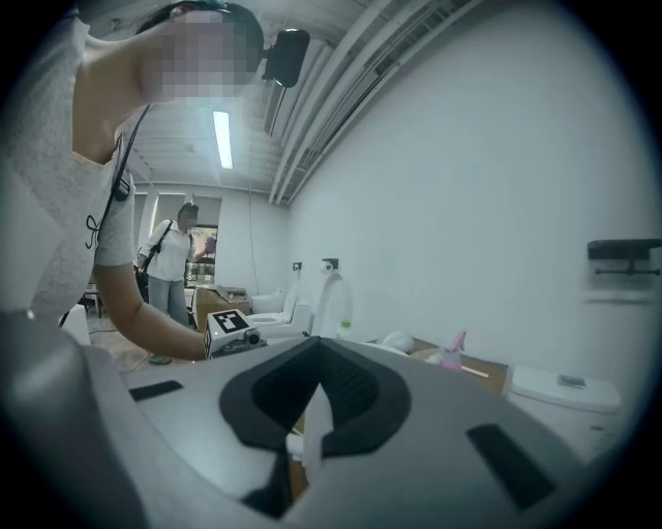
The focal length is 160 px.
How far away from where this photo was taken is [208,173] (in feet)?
8.12

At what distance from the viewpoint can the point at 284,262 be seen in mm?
3577

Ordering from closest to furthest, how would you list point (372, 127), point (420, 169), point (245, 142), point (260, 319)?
point (420, 169) < point (372, 127) < point (260, 319) < point (245, 142)

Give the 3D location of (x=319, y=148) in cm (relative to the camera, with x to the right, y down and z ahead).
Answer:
(-16.0, -158.0, 186.3)

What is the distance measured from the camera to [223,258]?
119.08 inches

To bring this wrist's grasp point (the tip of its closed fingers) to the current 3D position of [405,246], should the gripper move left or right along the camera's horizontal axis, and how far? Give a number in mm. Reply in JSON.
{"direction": "right", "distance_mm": 447}

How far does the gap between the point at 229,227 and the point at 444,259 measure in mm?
3800

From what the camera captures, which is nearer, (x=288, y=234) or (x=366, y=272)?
(x=366, y=272)

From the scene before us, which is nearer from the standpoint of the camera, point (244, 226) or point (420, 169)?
point (420, 169)

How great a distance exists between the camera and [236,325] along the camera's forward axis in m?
0.22

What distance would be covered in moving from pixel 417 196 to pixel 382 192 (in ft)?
1.01

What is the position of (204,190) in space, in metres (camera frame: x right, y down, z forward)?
(-2.896, -1.661, 2.810)

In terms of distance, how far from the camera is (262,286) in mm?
3338

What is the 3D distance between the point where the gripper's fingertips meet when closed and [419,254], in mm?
836

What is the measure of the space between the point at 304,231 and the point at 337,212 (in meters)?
1.06

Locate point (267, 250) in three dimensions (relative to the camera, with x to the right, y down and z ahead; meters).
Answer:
(-1.454, -0.285, 3.430)

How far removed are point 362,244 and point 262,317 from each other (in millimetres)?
1332

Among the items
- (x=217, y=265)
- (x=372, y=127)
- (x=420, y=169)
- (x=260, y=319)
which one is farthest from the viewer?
(x=217, y=265)

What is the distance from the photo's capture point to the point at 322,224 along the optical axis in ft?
6.29

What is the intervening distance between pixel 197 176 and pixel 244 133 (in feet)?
5.92

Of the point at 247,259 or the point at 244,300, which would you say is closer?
the point at 244,300

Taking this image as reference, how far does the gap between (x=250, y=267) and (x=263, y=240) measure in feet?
2.21

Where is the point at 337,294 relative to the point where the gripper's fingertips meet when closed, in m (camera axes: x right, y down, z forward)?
(0.049, 0.142, 0.827)

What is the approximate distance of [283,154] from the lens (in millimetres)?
1866

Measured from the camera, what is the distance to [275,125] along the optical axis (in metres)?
1.46

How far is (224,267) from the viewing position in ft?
9.94

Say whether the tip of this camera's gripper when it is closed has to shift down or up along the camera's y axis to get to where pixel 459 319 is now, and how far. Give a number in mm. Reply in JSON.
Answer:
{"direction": "down", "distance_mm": 200}
